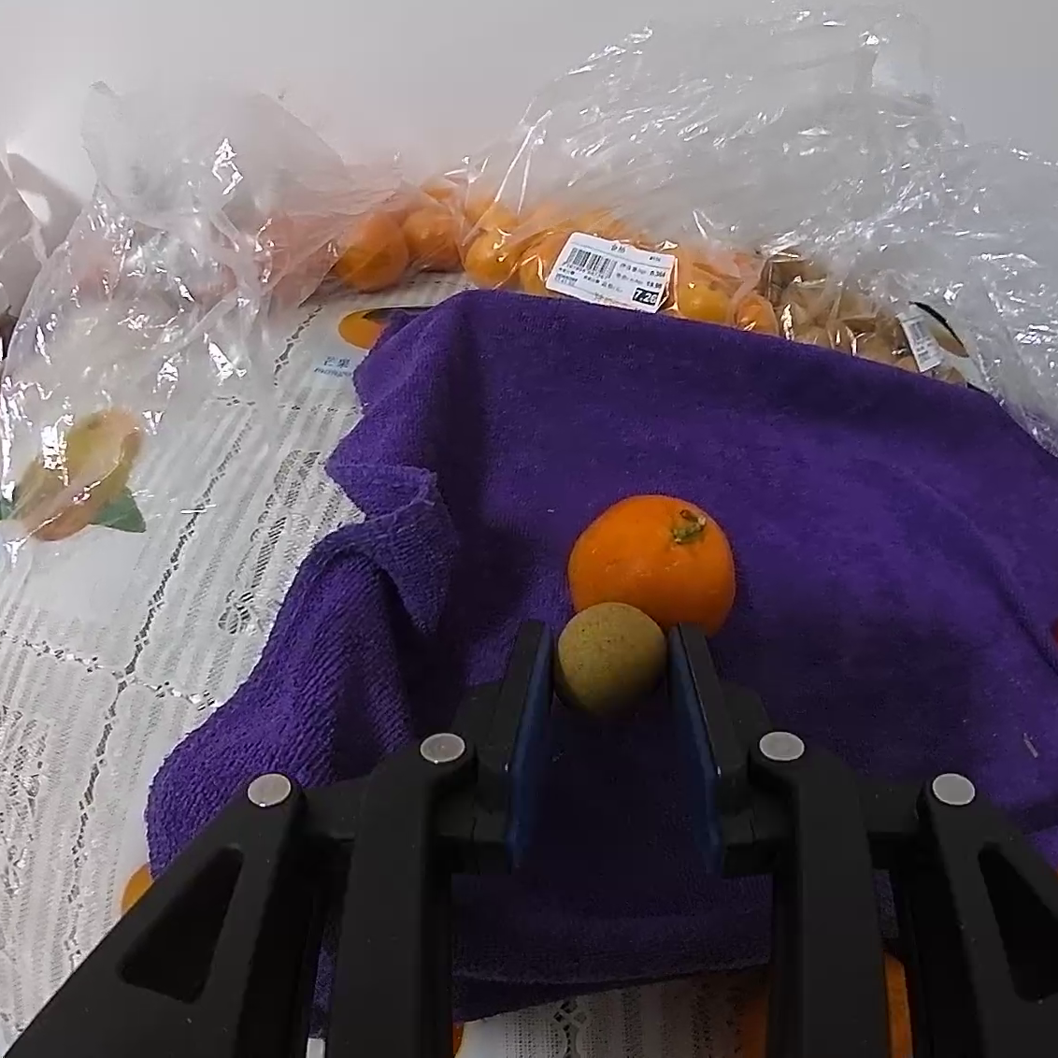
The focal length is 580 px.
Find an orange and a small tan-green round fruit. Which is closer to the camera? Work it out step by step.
Orange: pixel (651, 553), depth ≈ 13.2 cm
Small tan-green round fruit: pixel (609, 650), depth ≈ 10.7 cm
Comparison: 10.7 < 13.2
Closer: small tan-green round fruit
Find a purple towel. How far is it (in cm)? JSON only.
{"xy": [910, 550], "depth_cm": 20.0}
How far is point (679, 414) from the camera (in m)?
0.22
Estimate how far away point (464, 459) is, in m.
0.17
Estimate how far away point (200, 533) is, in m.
0.15
